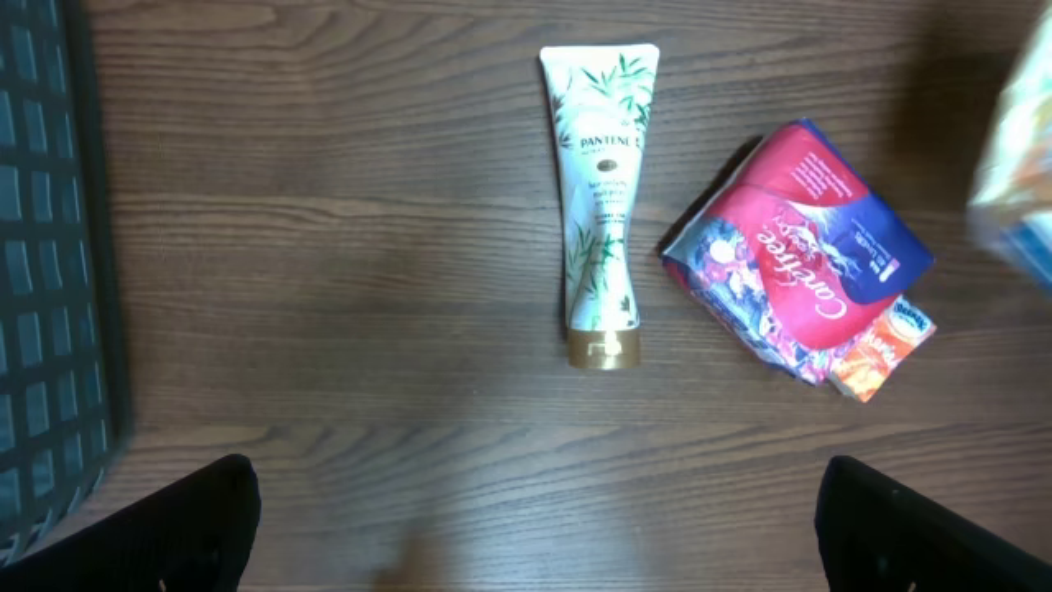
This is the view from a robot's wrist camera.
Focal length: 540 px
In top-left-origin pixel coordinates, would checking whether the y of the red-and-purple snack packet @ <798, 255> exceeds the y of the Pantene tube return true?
Yes.
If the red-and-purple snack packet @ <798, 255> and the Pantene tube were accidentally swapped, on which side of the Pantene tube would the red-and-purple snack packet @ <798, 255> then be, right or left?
Left.
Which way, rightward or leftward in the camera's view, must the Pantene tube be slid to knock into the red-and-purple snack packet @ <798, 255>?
Rightward.
